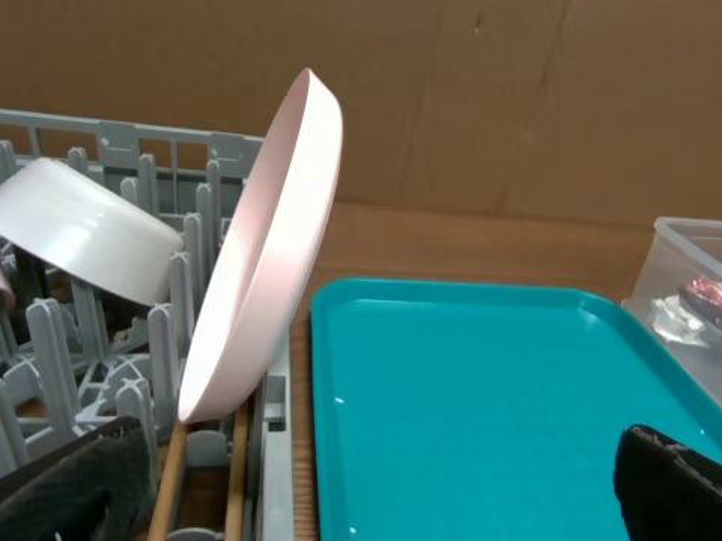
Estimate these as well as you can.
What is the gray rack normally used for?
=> Holding dishes to dry
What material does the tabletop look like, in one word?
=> Wood
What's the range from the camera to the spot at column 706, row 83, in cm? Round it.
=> about 59 cm
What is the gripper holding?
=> The gripper doesn't appear to be holding anything.
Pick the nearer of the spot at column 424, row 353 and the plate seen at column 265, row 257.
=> the plate seen at column 265, row 257
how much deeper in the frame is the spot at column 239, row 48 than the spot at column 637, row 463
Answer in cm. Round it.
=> about 43 cm
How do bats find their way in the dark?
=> Many bats use echolocation, making sounds and listening for the echoes.
